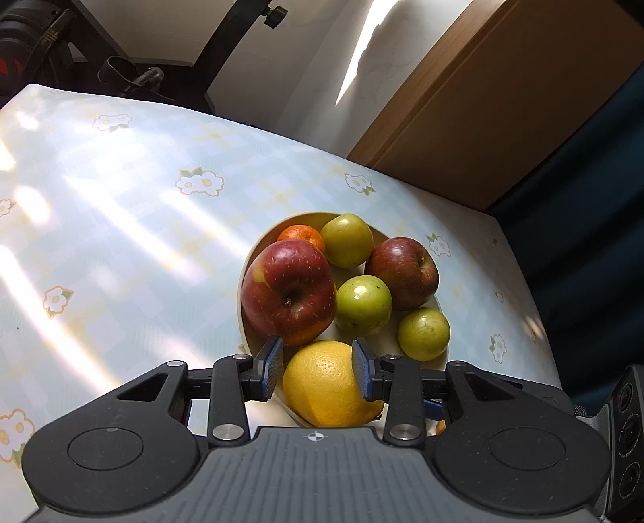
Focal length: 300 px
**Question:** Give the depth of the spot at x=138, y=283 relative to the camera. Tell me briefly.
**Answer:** Approximately 18.2 centimeters.

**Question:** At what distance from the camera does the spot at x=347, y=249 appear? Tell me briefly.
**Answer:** Depth: 24.2 centimeters.

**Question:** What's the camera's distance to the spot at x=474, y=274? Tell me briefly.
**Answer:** 39.2 centimeters or so.

